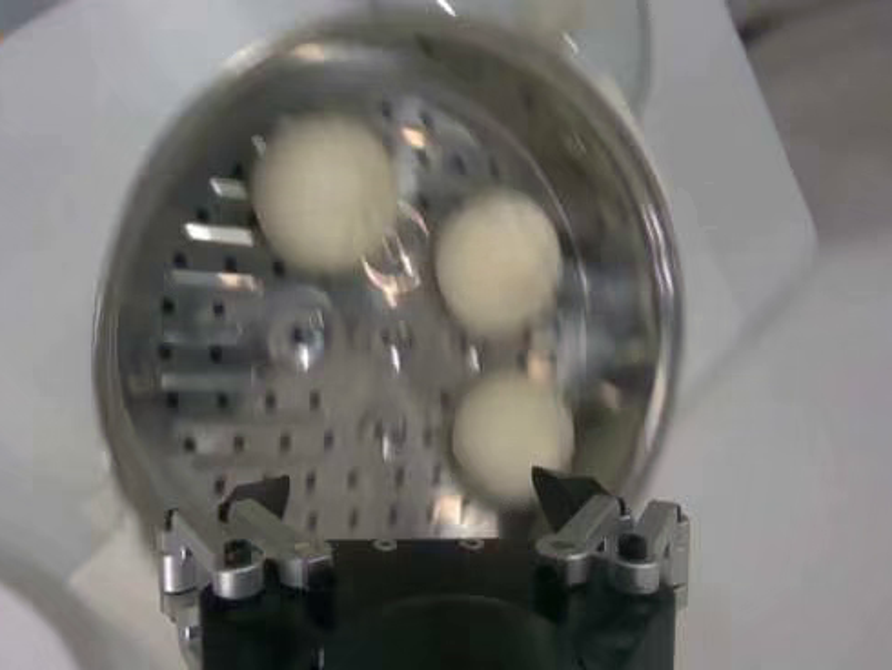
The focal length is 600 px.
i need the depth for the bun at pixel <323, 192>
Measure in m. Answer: 0.276 meters
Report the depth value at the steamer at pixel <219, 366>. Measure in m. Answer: 0.308 meters
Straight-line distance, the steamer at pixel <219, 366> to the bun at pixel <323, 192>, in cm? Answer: 10.4 centimeters
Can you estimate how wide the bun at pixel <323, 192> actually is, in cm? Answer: 7.1 centimeters
